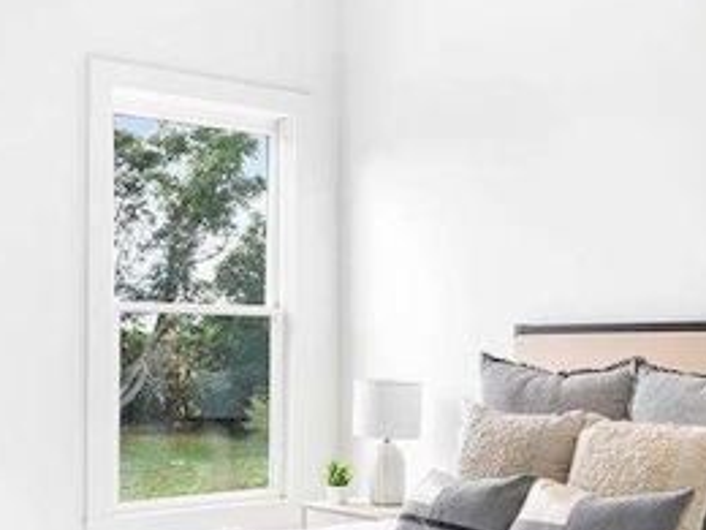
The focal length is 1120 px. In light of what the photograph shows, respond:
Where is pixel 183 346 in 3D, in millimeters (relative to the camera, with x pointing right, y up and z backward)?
(-665, -321, -4375)

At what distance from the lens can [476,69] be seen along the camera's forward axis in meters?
4.22

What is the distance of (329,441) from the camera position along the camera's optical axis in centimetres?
468

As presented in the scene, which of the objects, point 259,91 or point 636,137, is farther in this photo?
point 259,91

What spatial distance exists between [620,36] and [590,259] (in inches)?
28.3

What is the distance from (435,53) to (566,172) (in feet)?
2.69

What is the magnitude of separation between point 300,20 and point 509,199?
4.11 ft

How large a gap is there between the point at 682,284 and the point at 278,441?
1859mm

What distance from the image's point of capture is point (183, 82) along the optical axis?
169 inches

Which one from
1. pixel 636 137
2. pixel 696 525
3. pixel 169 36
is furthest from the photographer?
pixel 169 36

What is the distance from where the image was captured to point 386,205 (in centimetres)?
456

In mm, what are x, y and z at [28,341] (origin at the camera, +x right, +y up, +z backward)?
(-1134, -267, -3895)

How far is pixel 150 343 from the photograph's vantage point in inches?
169

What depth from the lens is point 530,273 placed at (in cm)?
396

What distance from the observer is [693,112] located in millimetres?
3497

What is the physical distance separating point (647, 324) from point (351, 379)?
5.00 ft

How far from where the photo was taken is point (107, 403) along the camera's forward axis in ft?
13.4

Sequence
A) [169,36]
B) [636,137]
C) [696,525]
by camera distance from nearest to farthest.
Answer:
[696,525] < [636,137] < [169,36]

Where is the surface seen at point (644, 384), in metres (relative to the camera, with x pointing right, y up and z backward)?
(0.78, -0.32, -3.01)

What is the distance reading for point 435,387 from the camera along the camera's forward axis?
14.1ft

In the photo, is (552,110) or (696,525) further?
(552,110)

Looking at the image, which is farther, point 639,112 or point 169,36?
point 169,36

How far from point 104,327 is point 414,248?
123 centimetres
